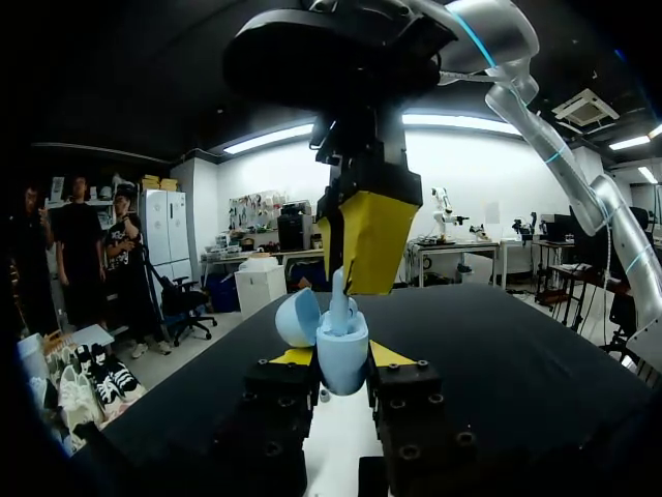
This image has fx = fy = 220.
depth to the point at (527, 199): 8.4 feet
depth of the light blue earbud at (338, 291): 0.3 feet
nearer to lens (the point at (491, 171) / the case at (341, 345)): The case at (341, 345)
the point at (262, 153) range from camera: 10.5 feet
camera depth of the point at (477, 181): 8.9 feet
